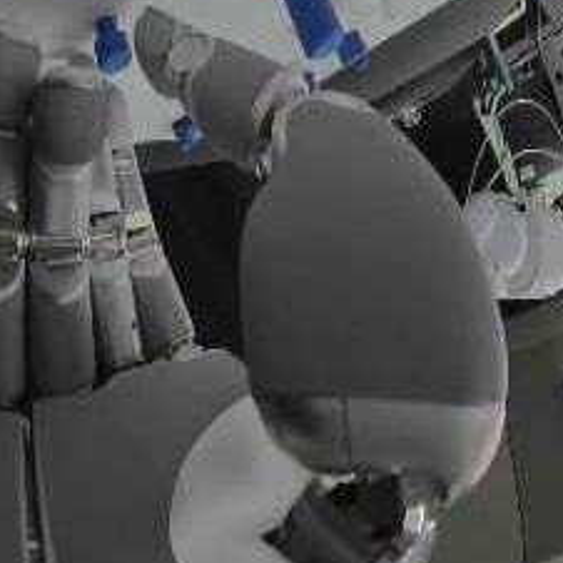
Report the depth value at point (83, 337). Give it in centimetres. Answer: roughly 7.9 cm
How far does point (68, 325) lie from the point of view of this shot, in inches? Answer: roughly 3.0 in
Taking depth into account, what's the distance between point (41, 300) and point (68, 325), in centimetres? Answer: roughly 0.9 cm
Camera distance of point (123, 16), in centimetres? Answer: roughly 10.7 cm
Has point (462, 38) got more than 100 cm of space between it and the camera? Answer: no
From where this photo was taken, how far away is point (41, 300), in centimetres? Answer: roughly 7.1 cm
